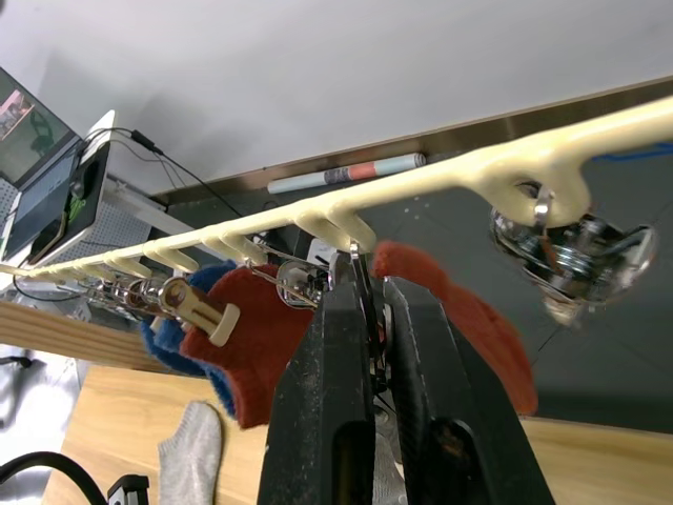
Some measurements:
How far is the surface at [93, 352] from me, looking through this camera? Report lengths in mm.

Approximately 528 millimetres.

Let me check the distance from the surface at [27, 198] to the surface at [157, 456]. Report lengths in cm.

approx 112.7 centimetres

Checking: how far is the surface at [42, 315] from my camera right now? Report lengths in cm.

That's 48.1 centimetres.

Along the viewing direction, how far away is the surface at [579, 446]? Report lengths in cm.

Somewhere near 25.0 centimetres.

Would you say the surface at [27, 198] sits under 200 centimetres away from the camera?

yes

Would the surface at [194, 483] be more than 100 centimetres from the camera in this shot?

no

